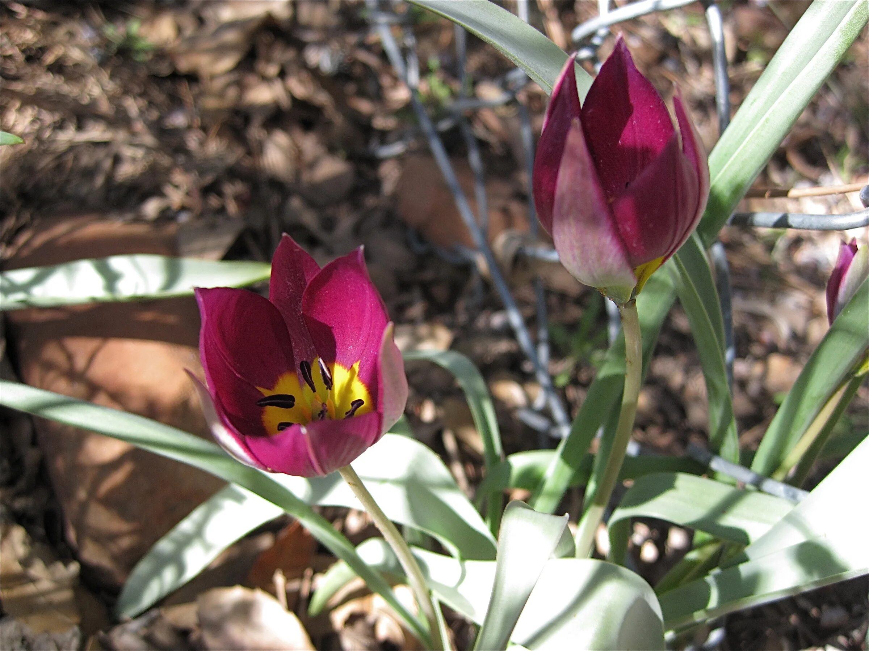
- What does the yellow flower center near (314, 396) measure lengthwise? (in m)
- 0.020 metres
- which of the tulip stem near (620, 437) and the tulip petal near (554, 141) does the camera see from farther away
1: the tulip stem
2: the tulip petal
- 1: the tulip stem
- How distant is the tulip stem near (620, 437) from the yellow flower center near (314, 396)?
1: 0.040 metres
2: 0.129 metres
3: 0.059 metres
4: 0.088 metres
- 3: 0.059 metres
- What's the distance to the yellow flower center near (314, 396) from the camera position?
1: 0.288 metres
2: 0.165 metres
- 2: 0.165 metres
